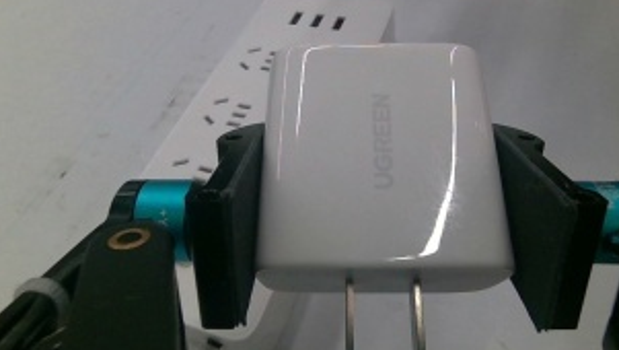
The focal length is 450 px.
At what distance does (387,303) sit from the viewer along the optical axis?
0.642 feet

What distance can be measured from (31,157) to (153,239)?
0.844 ft

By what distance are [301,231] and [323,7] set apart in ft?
0.737

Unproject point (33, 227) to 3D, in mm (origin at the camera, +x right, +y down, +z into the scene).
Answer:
(-148, 28, 251)

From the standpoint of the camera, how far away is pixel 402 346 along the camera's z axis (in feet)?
0.606

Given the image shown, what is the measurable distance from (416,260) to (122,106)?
10.41 inches

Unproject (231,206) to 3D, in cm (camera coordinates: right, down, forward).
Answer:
(-1.3, 0.5, 7.5)

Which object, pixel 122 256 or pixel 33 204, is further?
pixel 33 204

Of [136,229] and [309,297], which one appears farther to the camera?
[309,297]

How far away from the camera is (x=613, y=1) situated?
11.22 inches

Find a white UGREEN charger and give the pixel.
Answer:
[377,167]

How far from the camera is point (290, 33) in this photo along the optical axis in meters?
0.267

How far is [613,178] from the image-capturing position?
0.212 meters

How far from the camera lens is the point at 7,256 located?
0.242m

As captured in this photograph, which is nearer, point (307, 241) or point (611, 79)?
point (307, 241)

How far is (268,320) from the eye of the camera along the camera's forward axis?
0.177m

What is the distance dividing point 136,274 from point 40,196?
238mm

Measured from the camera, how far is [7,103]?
0.316m
